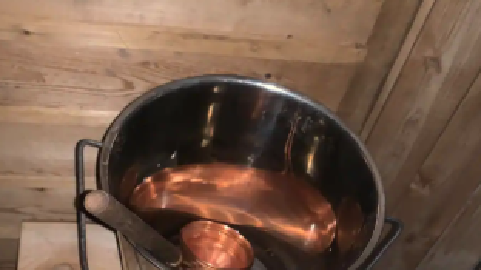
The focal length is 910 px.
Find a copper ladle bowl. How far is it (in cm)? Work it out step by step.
Location: (215, 252)
Edge pixels: (181, 236), (248, 267)
Size in pixels = √((248 − 181)² + (267 − 236)²) = 74 px
Actual size ≈ 8.0 cm
Distance from the camera = focal length × actual size ÷ size in pixels = 910 × 8.0 ÷ 74 = 98.4 cm
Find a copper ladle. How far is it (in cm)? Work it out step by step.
Location: (195, 249)
Edge pixels: (84, 205), (248, 267)
Size in pixels = √((248 − 84)² + (267 − 205)²) = 175 px
Actual size ≈ 18.2 cm
Distance from the camera = focal length × actual size ÷ size in pixels = 910 × 18.2 ÷ 175 = 94.6 cm
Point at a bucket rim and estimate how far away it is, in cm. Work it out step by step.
Location: (276, 90)
Edge pixels: (122, 111), (375, 244)
Size in pixels = √((375 − 122)² + (244 − 111)²) = 286 px
Actual size ≈ 27.4 cm
Distance from the camera = focal length × actual size ÷ size in pixels = 910 × 27.4 ÷ 286 = 87.2 cm
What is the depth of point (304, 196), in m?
1.00
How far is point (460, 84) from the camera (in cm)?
106.9
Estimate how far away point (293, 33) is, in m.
0.95
